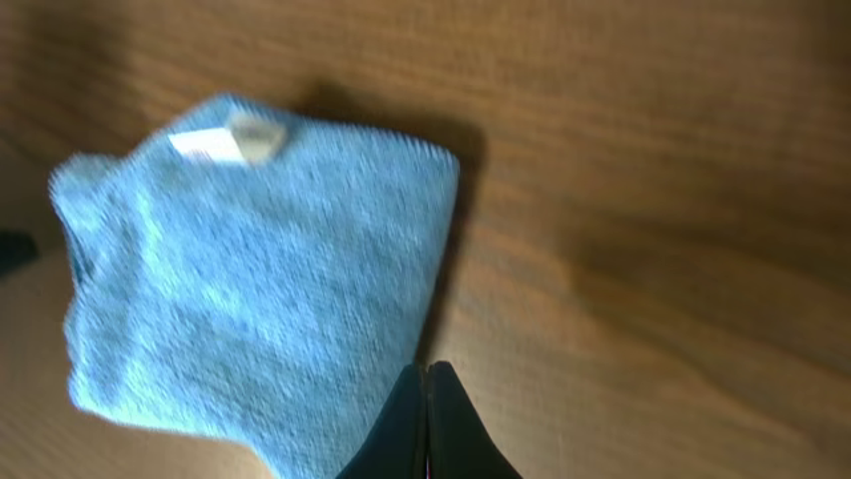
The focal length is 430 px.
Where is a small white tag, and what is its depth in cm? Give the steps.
Position in the image: (243, 144)
Edge pixels: (177, 134), (283, 141)
Span in pixels = sqrt((283 - 177)^2 + (141 - 134)^2) = 106 px
Physical span: about 3.6 cm
Depth = focal length * physical span / span in pixels = 430 * 3.6 / 106 = 14.6 cm
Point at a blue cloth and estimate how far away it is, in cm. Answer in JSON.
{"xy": [255, 270], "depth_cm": 14.1}
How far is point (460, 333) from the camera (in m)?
0.163
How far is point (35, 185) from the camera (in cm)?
24.0
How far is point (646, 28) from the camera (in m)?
0.151
